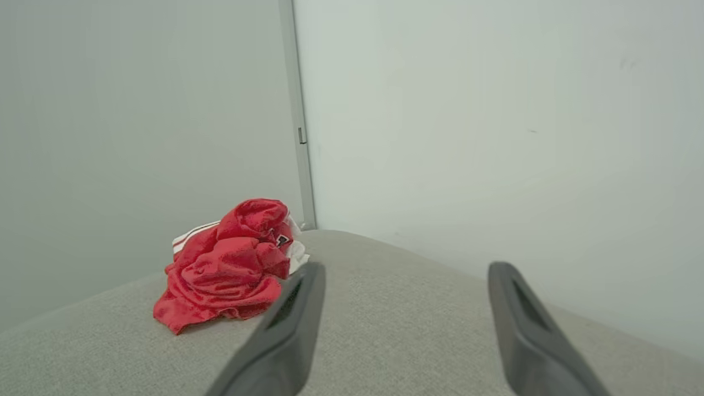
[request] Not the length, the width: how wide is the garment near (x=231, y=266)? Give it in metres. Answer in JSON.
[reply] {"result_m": 0.165}
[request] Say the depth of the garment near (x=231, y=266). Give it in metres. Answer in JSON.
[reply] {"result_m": 0.392}
